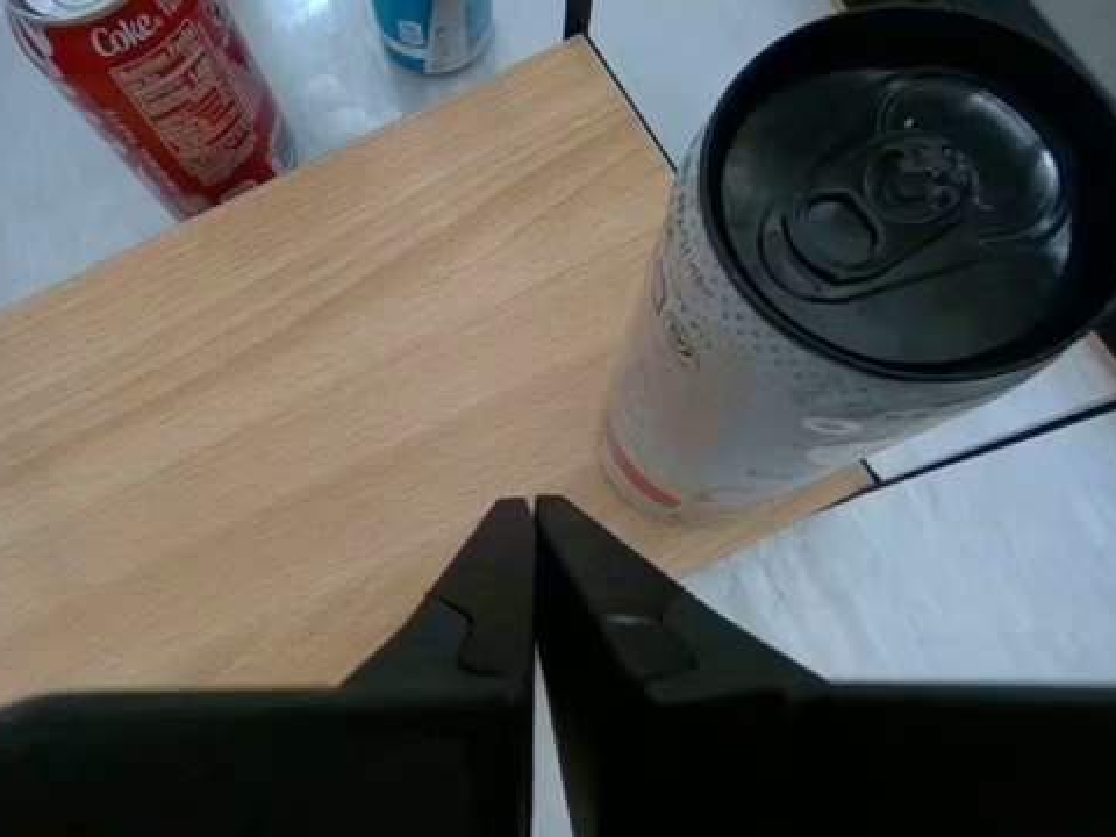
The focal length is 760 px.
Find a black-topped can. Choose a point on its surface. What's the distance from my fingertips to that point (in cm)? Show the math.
Where the fingertips would meet: at (530, 547), depth ≈ 10.9 cm
Black-topped can: at (900, 242), depth ≈ 10.3 cm
Ahead = object depth - fingertip depth = 10.3 - 10.9 = -0.6 cm
Right of the fingertips ≈ 5.0 cm
Down from the fingertips ≈ -4.3 cm
Distance = sqrt(ahead^2 + right^2 + down^2) = sqrt((-0.6)^2 + 5.0^2 + (-4.3)^2) = 6.6 cm
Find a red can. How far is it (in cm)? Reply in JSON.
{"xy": [145, 59], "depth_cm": 22.8}
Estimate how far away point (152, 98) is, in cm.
24.0
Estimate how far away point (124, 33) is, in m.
0.22
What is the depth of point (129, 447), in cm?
26.6
